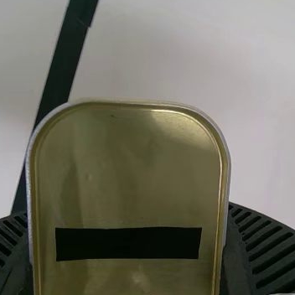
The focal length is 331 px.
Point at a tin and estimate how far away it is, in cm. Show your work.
Location: (127, 182)
Edges: (29, 246), (224, 246)
Apparent size = 224 − 29 = 195 px
True size ≈ 5.5 cm
Depth = focal length × true size / apparent size = 331 × 5.5 / 195 = 9.3 cm
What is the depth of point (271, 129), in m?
0.274
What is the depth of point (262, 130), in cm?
27.2
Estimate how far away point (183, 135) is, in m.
0.092
